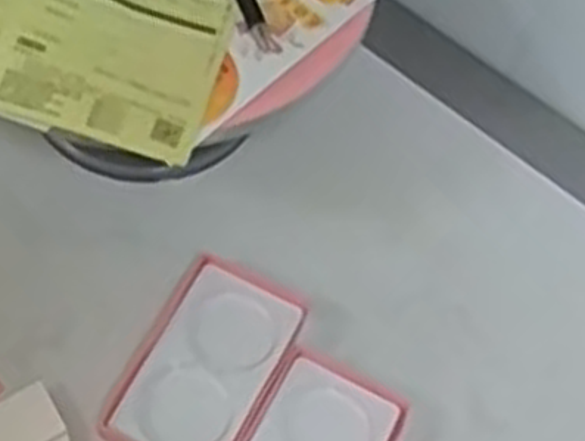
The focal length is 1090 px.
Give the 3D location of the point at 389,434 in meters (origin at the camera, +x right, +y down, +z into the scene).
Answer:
(0.061, 0.135, 0.687)

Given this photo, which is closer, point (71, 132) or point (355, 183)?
point (71, 132)

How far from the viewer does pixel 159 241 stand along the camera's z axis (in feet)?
2.457

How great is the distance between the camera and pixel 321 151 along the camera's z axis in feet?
2.613

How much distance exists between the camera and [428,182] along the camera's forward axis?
0.806 m

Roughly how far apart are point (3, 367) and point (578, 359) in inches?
15.09

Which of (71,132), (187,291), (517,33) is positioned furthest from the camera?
(517,33)

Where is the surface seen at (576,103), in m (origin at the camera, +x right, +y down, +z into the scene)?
(0.207, -0.084, 0.836)

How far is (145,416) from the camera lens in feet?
2.218

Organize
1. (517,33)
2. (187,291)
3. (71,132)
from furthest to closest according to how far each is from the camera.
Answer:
(517,33)
(187,291)
(71,132)

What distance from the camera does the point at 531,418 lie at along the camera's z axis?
72.6 centimetres

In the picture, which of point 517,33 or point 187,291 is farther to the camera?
point 517,33

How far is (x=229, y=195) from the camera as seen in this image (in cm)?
77.0

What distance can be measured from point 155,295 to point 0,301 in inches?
4.14

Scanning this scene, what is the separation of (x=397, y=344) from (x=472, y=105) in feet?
0.678

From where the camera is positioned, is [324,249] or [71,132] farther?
[324,249]

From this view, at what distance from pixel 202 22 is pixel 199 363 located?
0.213 metres

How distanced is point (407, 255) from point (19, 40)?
1.006 feet

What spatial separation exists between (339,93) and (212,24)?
0.164 metres

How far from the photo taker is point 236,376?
0.696 meters

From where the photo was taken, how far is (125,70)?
0.641m

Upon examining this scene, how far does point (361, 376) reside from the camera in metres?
0.707

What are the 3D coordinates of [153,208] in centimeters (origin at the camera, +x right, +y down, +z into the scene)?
(-9.7, -0.8, 76.6)
